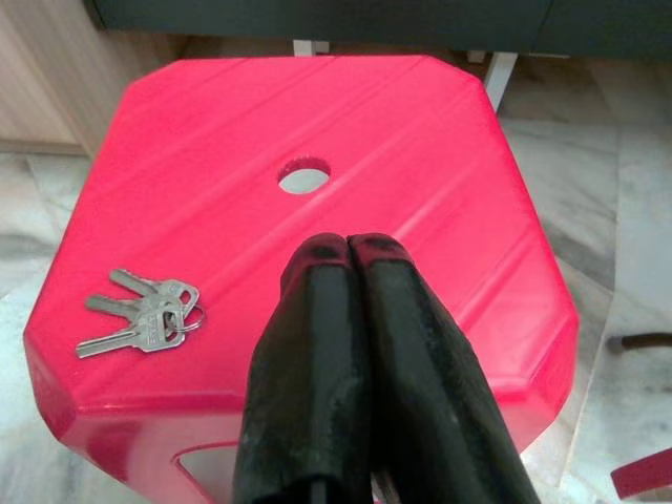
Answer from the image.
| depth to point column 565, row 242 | 74.3 cm |
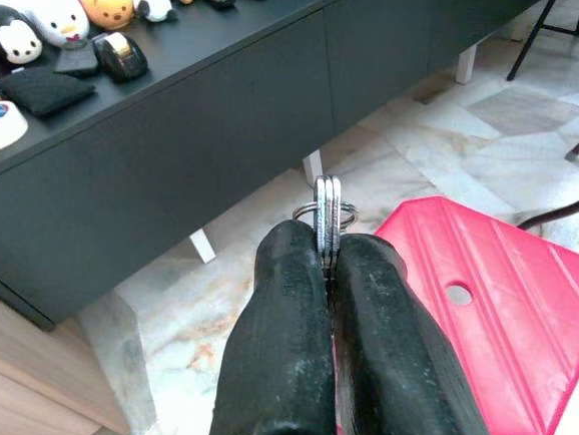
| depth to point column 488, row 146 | 120.0 cm |
